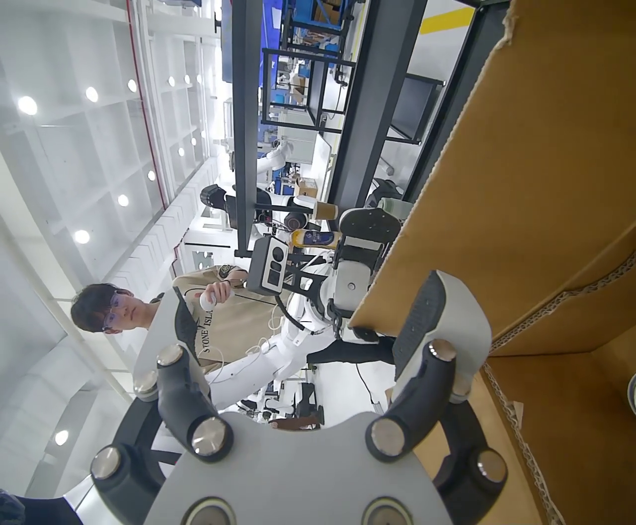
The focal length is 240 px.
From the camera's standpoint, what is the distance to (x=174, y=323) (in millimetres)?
94

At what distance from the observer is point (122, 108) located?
3.723 meters

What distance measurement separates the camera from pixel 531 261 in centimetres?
13.5

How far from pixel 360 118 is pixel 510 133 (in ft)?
2.422

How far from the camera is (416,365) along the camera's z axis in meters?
0.073

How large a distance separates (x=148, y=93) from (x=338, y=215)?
4999mm

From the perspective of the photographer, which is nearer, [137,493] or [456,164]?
[137,493]

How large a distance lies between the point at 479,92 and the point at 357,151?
69.2 cm

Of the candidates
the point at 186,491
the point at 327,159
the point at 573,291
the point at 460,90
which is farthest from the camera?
the point at 327,159

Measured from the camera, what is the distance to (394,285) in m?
0.166

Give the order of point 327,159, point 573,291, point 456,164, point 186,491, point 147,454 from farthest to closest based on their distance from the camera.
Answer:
point 327,159
point 573,291
point 456,164
point 147,454
point 186,491

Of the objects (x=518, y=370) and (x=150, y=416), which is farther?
(x=518, y=370)

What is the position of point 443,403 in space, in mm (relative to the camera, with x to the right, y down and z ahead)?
(36, 36, 64)

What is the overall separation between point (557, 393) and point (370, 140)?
0.600 metres

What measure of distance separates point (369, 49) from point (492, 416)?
3.056ft

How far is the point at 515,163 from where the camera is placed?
0.098 meters

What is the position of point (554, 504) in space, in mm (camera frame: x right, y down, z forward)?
(166, 157, 141)

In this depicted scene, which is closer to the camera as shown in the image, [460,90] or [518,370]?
[518,370]

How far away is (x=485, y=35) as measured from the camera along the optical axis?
2.106ft

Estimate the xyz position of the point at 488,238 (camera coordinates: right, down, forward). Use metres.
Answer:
(0.097, -0.016, 0.128)

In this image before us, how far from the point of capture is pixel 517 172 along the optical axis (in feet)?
0.330

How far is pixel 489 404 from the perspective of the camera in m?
0.187

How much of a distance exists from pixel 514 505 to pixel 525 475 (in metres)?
0.024
